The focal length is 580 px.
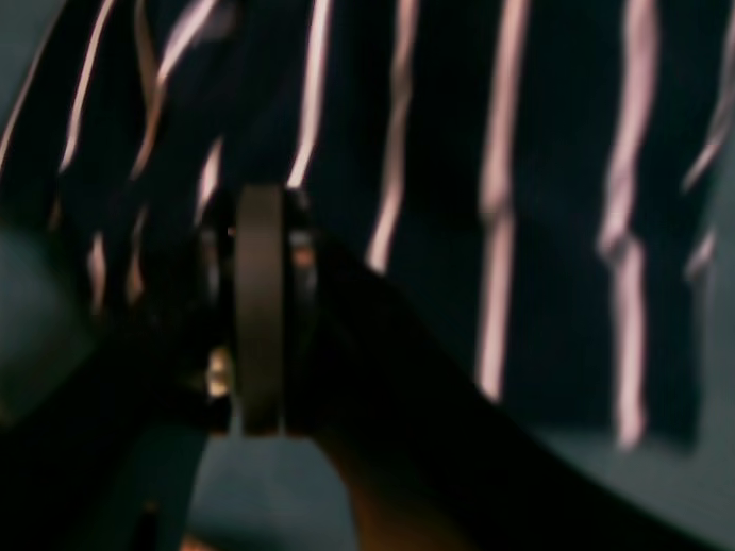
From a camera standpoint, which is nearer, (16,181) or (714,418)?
(714,418)

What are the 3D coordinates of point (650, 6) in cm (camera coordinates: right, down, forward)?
(8.4, -8.2, 19.0)

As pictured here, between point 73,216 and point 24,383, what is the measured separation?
0.231 feet

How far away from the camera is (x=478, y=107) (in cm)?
19.7

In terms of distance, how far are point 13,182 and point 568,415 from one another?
0.23 metres

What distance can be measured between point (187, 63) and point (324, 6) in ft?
0.19

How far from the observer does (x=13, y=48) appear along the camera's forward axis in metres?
0.23

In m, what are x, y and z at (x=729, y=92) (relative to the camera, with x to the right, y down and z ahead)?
(0.102, -0.053, 0.185)

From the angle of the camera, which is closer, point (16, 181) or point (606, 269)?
point (606, 269)

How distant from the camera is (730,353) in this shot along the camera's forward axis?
0.18 meters

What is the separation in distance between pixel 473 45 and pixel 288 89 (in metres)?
0.07

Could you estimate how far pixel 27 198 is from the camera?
0.735 ft

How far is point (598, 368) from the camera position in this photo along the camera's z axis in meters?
0.18

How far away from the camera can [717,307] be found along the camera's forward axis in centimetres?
17.8

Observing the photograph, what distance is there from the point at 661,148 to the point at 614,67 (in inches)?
1.13

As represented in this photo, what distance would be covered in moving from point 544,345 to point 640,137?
0.07 metres

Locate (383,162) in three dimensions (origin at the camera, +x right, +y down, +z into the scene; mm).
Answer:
(4, -39, 201)

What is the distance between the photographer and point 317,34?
209 mm

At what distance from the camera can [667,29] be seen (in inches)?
7.43

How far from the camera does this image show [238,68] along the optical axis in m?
0.21
